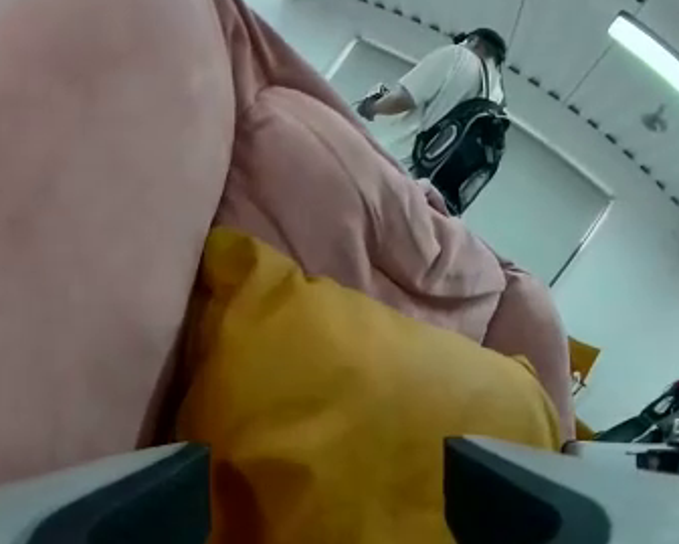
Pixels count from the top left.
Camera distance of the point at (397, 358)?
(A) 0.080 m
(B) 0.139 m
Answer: B
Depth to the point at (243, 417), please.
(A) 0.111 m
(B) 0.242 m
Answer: A
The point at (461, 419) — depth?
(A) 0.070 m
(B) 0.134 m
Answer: B
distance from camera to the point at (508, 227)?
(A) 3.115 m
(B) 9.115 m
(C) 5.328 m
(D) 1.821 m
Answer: A
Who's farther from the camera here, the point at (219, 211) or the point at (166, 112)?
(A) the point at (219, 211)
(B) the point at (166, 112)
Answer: A
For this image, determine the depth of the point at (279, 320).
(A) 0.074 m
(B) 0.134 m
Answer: B
